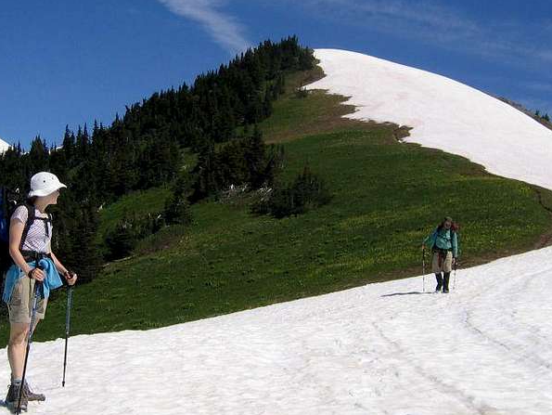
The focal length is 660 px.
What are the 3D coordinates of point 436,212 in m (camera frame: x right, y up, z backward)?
(11.12, -0.29, -46.43)

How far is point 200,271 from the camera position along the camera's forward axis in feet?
145

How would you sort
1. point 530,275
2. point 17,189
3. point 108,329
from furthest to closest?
point 108,329 > point 530,275 > point 17,189

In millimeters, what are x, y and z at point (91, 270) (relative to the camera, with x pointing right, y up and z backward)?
(-14881, -5080, -52782)

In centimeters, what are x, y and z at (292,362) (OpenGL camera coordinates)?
(32, -311, -1352)

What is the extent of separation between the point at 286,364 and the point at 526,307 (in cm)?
853

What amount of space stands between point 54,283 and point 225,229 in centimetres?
4702

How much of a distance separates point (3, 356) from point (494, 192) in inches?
1667

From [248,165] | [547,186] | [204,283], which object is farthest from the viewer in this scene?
[248,165]

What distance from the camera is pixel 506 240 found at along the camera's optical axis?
38.4 m

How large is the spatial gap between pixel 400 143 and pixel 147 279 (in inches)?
1460

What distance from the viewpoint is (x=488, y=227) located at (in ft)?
136

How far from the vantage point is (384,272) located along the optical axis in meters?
33.6

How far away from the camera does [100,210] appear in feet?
257

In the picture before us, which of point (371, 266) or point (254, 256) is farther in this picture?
point (254, 256)

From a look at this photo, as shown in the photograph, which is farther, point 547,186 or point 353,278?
point 547,186

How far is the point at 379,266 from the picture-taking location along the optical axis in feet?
115

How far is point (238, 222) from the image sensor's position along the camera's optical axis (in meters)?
58.4

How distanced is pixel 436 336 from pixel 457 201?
3440 centimetres

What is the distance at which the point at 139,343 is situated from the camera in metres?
15.9

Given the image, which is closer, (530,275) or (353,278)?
(530,275)

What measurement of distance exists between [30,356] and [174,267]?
110 feet

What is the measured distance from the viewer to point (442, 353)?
13856 millimetres
